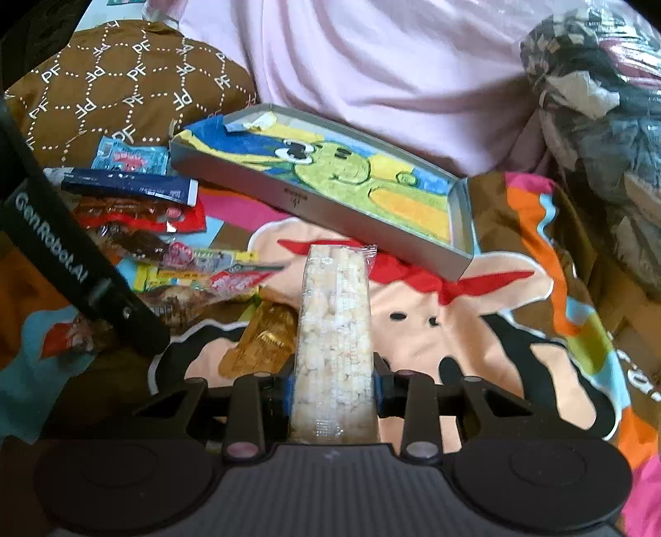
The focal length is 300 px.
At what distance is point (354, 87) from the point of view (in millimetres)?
476

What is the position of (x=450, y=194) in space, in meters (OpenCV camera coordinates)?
(0.189, -0.147, 0.451)

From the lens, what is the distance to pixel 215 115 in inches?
15.31

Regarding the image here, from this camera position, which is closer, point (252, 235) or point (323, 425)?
point (323, 425)

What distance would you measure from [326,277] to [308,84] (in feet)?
1.587

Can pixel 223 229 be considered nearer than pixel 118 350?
No

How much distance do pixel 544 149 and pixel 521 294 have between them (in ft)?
1.493

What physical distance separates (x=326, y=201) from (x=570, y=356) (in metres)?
0.258

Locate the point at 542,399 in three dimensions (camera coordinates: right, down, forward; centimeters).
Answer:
(13.9, 7.5, 15.7)

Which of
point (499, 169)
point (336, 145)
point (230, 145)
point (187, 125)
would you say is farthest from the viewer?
point (499, 169)

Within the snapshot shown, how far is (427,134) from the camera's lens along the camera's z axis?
50.1cm

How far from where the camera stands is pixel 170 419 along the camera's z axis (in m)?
0.062

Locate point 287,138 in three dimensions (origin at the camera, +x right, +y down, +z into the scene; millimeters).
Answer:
(-71, -234, 439)

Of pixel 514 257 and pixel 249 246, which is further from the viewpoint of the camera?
pixel 514 257

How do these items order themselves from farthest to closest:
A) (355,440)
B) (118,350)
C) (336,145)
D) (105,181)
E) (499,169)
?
(499,169) > (336,145) > (105,181) > (118,350) > (355,440)

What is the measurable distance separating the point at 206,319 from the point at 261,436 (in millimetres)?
165

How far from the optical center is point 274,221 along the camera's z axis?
0.298 m

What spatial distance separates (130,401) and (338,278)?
0.130 metres

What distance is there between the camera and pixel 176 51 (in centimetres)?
33.6

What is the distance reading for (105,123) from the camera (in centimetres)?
25.2

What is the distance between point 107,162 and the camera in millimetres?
241

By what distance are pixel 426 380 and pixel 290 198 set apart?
239 mm

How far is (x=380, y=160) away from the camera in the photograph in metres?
0.461
